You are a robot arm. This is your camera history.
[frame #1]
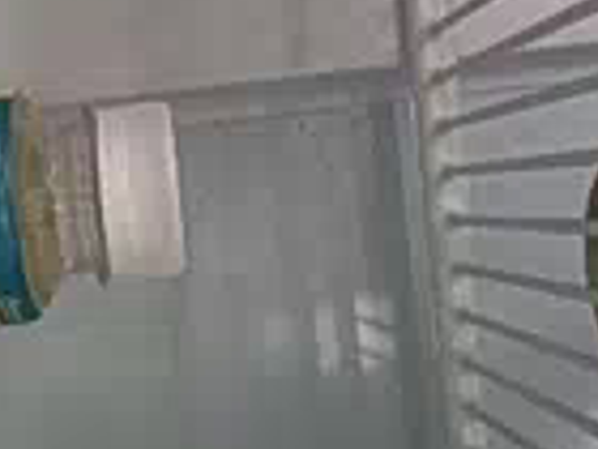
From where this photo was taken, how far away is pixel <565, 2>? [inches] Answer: Measured from the camera, pixel <565, 2> is 14.3 inches away.
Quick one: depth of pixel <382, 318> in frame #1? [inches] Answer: The z-distance from the camera to pixel <382, 318> in frame #1 is 14.5 inches.
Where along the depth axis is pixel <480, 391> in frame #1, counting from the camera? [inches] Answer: Measured from the camera, pixel <480, 391> in frame #1 is 14.0 inches away.
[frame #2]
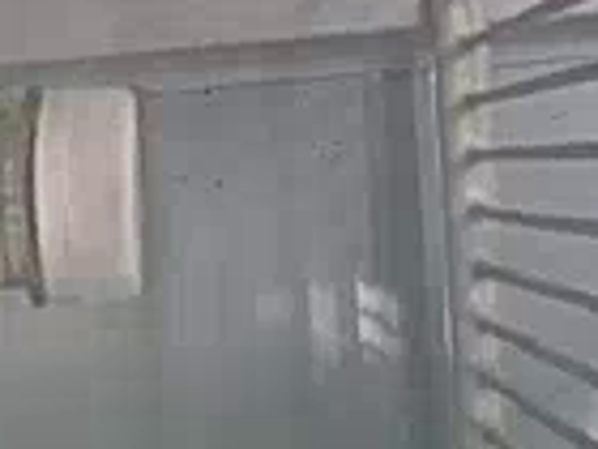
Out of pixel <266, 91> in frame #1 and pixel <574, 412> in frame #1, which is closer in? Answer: Of pixel <266, 91> in frame #1 and pixel <574, 412> in frame #1, the camera is closer to pixel <574, 412> in frame #1.
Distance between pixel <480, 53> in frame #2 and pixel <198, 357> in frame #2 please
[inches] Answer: The actual distance between pixel <480, 53> in frame #2 and pixel <198, 357> in frame #2 is close to 5.1 inches.
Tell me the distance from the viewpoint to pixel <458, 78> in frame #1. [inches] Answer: Seen from the camera, pixel <458, 78> in frame #1 lies at a depth of 13.9 inches.
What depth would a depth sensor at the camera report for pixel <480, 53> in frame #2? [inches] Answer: The camera sees pixel <480, 53> in frame #2 at a depth of 11.7 inches.
